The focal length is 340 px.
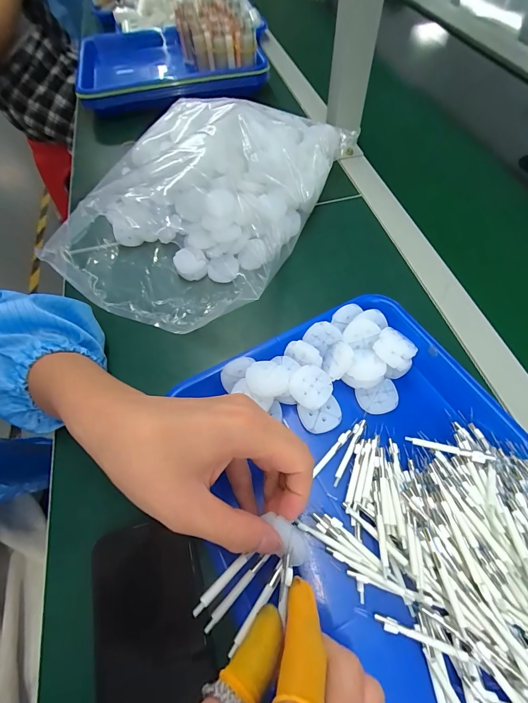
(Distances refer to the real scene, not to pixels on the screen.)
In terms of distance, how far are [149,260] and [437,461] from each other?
36.3 cm

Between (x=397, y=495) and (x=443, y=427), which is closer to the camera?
(x=397, y=495)

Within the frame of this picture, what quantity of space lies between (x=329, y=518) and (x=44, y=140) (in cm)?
130.6

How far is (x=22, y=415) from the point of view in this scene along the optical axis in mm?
274

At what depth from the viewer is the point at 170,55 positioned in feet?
2.243

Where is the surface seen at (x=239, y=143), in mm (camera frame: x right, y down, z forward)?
(-28, -234, 377)

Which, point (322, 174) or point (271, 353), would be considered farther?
point (322, 174)

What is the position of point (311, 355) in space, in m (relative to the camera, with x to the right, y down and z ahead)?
(0.041, 0.003, 0.292)

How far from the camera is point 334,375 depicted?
28.6 centimetres

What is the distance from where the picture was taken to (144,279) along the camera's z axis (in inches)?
15.41

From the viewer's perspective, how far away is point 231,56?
1.855ft

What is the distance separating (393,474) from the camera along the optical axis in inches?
9.79

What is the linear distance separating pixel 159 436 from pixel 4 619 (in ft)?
0.902

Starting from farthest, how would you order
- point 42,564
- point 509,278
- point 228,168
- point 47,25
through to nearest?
point 47,25 → point 509,278 → point 228,168 → point 42,564

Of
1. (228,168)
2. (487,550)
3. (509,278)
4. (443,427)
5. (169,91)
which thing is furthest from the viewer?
(509,278)

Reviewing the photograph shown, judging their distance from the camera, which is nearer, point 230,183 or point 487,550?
point 487,550

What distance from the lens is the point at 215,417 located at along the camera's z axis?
0.626 feet

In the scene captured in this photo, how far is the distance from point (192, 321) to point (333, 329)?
14.3cm

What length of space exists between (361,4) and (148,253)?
1.164ft

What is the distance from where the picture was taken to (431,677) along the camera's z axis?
203 mm

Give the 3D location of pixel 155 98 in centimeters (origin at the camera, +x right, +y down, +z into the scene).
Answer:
(-18.2, -42.5, 56.4)

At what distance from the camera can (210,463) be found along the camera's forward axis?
0.608 ft

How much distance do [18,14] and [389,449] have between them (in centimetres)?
130.6
